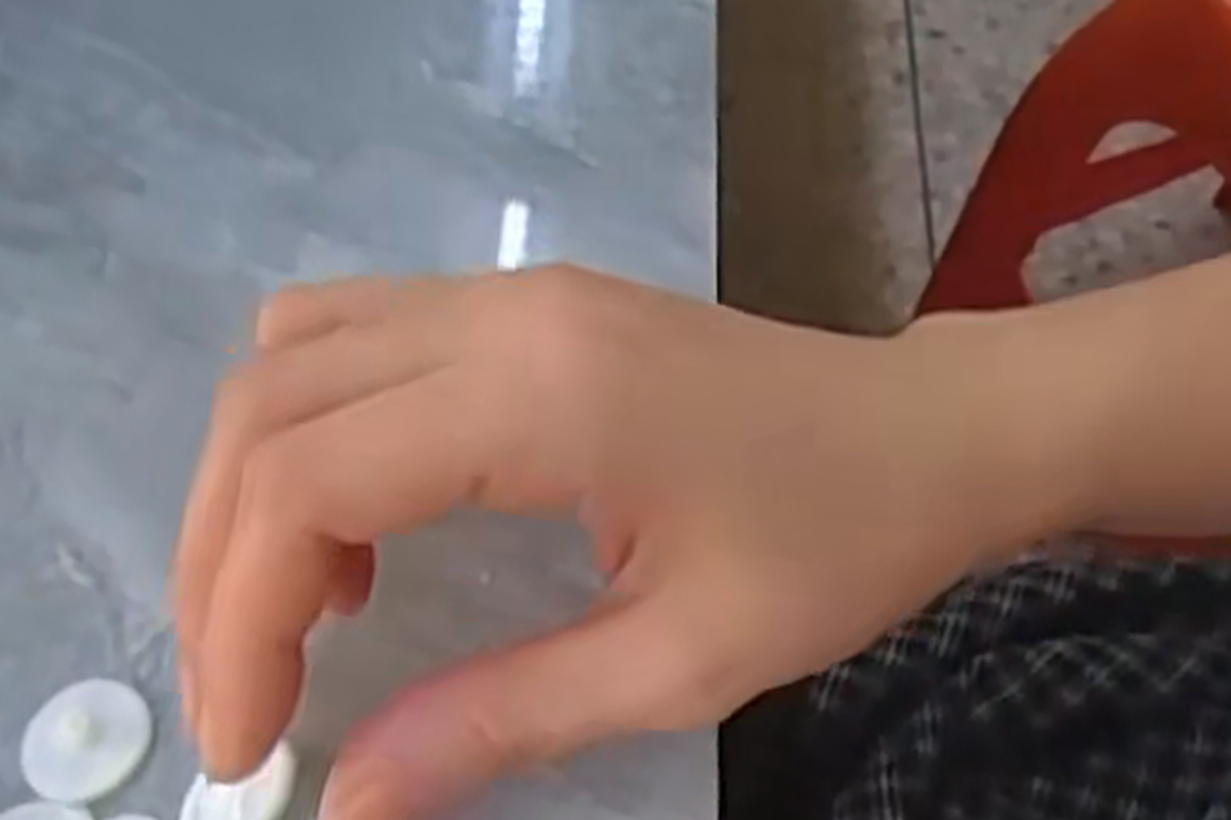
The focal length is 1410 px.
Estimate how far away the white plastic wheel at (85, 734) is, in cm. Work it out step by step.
Endpoints: (21, 742), (151, 742)
Physical size: about 2.3 cm
Apparent size = 151 - 21 = 130 px
Depth = focal length * physical size / apparent size = 1410 * 2.3 / 130 = 24.9 cm
